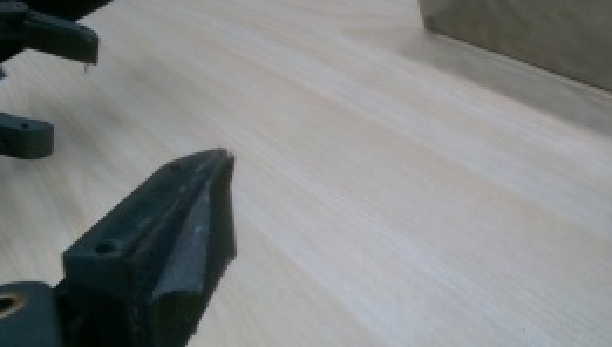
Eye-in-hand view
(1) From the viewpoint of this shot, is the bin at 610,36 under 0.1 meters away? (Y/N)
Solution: N
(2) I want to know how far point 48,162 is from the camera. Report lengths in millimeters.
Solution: Its depth is about 344 millimeters.
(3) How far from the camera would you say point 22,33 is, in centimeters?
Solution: 32.5 centimeters or so.
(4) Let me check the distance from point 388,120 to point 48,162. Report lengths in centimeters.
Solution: The distance is about 21.9 centimeters.
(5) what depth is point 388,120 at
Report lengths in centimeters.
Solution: Estimated at 26.0 centimeters.
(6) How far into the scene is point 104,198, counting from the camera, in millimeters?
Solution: It's about 298 millimeters away.
